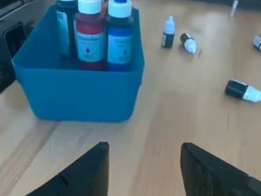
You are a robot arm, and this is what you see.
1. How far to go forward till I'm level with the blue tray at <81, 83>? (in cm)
13.8 cm
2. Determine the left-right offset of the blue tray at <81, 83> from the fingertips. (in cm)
4.9 cm left
